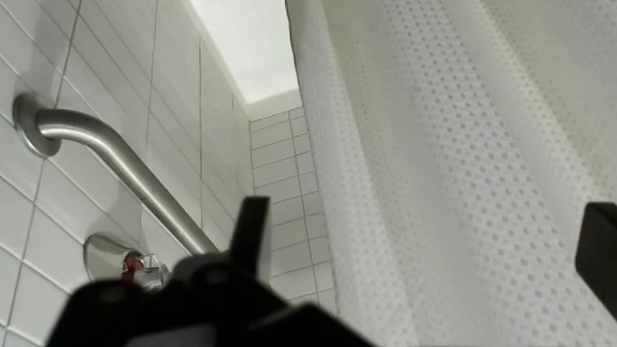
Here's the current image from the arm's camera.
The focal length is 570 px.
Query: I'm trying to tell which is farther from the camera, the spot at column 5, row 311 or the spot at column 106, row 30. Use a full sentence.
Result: Of the spot at column 5, row 311 and the spot at column 106, row 30, the more distant from the viewpoint is the spot at column 106, row 30.
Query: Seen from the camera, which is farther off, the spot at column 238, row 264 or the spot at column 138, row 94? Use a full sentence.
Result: Of the pair the spot at column 238, row 264 and the spot at column 138, row 94, the one farther out is the spot at column 138, row 94.
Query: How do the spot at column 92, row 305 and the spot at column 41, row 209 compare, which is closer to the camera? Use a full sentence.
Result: Depth-wise, of the spot at column 92, row 305 and the spot at column 41, row 209, the nearer is the spot at column 92, row 305.
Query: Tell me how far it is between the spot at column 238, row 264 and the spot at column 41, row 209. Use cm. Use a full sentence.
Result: Measured in 3D, the distance from the spot at column 238, row 264 to the spot at column 41, row 209 is 62.0 centimetres.
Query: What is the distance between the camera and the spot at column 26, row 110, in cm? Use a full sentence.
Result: The spot at column 26, row 110 appears at a camera distance of 68.2 centimetres.
